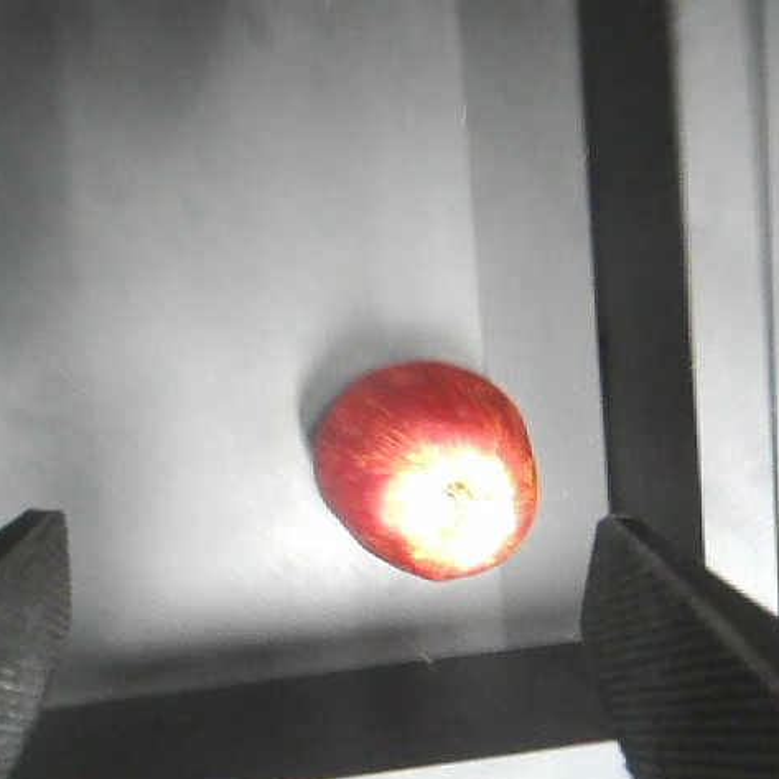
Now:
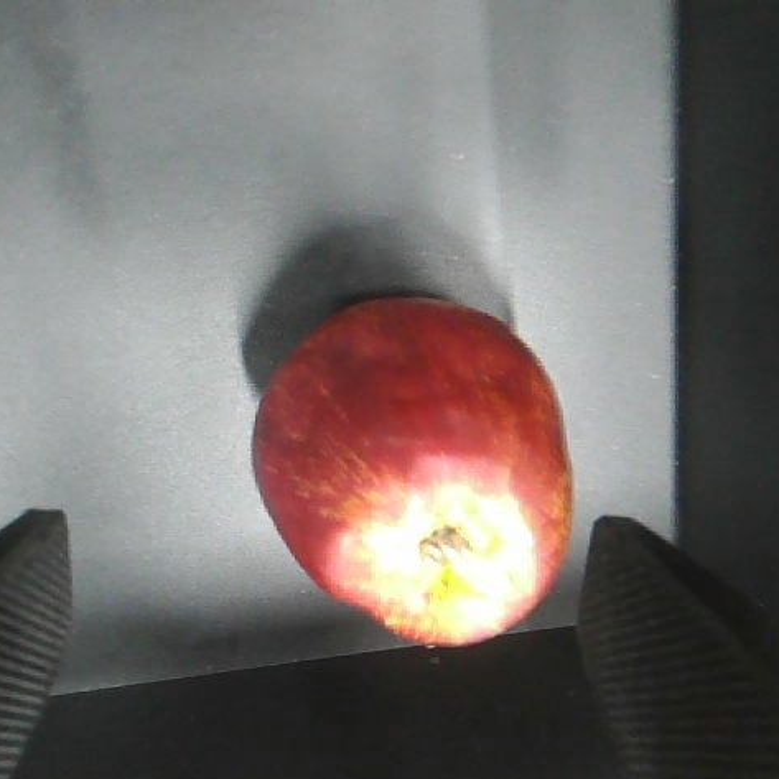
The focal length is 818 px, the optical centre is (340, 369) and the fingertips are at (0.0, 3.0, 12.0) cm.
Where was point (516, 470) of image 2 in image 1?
[501, 444]
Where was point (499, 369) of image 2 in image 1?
[487, 393]
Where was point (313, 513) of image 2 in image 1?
[369, 474]
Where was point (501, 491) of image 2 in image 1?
[492, 455]
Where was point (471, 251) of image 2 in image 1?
[461, 342]
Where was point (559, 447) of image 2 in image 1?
[527, 440]
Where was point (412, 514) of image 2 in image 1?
[435, 470]
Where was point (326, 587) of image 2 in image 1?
[375, 527]
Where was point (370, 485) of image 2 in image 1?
[409, 449]
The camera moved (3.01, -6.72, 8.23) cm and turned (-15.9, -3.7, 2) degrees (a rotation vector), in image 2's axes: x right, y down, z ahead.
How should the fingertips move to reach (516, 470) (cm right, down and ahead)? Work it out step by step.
Match in image 1: (501, 444)
Lens distortion: small
With the camera's turn undone = (501, 444) rotated by (15.9, 3.7, -2) degrees = (558, 208)
Shift in y = 208 - 470 = -262 px
Pixels from centre = 208 - 369 = -161 px
Depth = (focal length * move down - pixels from centre * move ahead) / shift = (818 * (-6.72) - (-161) * 8.23) / (-262) = (-5496.96 - (-1325.03)) / (-262) = -4171.93 / (-262) = 15.9 cm
Right of the camera = (x - centre x) * depth / focal length = (516 - 340) * 15.9 / 818 = 3.4 cm
Down from the camera = (y - centre y) * depth / focal length = (470 - 369) * 15.9 / 818 = 2.0 cm
Offset = (right, down, depth) - fingertips = (3.4, 2.0, 15.9) - (0.0, 3.0, 12.0) = (3.4, -1.0, 3.9) cm
Between the fingers? no
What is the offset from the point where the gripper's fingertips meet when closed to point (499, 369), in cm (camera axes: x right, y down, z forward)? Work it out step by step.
Match in image 1: (487, 393)
Lens distortion: small
With the camera's turn undone = (487, 393) rotated by (15.9, 3.7, -2) degrees = (545, 154)
Shift in y = 154 - 369 = -215 px
Pixels from centre = 154 - 369 = -215 px
Depth = (focal length * move down - pixels from centre * move ahead) / shift = (818 * (-6.72) - (-215) * 8.23) / (-215) = (-5496.96 - (-1769.45)) / (-215) = -3727.51 / (-215) = 17.3 cm
Right of the camera = (x - centre x) * depth / focal length = (499 - 340) * 17.3 / 818 = 3.4 cm
Down from the camera = (y - centre y) * depth / focal length = (369 - 369) * 17.3 / 818 = 0.0 cm
Offset = (right, down, depth) - fingertips = (3.4, 0.0, 17.3) - (0.0, 3.0, 12.0) = (3.4, -3.0, 5.3) cm
Between the fingers? no
